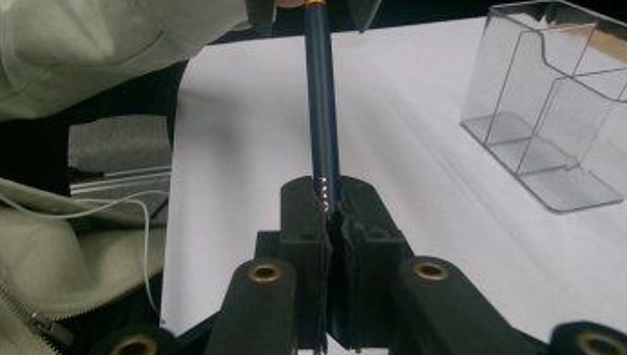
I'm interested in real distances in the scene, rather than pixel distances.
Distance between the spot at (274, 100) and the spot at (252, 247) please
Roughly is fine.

Approximately 19 cm

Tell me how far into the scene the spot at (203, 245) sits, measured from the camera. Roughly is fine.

Approximately 25 cm

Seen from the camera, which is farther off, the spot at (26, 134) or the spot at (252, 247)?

The spot at (26, 134)

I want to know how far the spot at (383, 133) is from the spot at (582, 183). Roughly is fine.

Approximately 15 cm

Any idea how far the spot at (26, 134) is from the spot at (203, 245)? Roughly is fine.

Approximately 27 cm

